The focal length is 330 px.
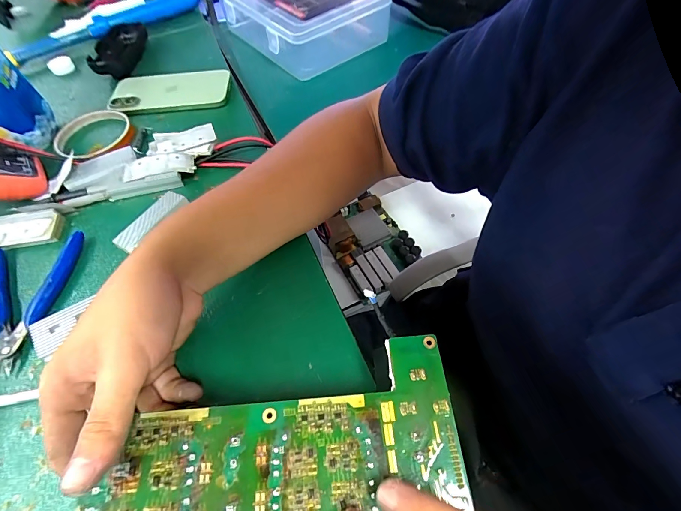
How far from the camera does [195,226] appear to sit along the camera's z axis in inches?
8.79

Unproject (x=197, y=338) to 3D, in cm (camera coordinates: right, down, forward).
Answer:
(-11.0, 6.4, 25.7)

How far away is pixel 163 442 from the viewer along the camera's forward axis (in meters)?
0.18

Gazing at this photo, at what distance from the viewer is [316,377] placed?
0.785 feet

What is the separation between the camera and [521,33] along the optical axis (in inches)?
7.91

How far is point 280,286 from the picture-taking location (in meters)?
0.28

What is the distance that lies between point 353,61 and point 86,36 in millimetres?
413

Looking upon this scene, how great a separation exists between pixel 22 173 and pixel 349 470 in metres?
0.40

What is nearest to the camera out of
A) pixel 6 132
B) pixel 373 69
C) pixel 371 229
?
pixel 6 132

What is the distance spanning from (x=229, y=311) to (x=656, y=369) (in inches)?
11.00

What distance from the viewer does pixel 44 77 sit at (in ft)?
1.57

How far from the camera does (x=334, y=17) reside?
42.4 cm

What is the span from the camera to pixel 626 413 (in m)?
0.23

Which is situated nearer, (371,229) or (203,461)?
(203,461)

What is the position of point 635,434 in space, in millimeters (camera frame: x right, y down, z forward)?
(204, 124, 230)

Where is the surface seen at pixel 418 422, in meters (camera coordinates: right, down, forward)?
(0.043, 0.092, 0.183)

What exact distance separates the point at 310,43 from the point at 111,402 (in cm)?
43.5

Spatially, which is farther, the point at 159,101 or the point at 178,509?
the point at 159,101

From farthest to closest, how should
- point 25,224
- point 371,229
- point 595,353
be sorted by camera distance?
point 371,229 > point 25,224 > point 595,353

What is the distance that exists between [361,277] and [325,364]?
2.216 ft

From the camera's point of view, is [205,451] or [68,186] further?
[68,186]

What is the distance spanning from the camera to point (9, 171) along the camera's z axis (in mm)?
326

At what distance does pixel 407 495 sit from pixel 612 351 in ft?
0.52
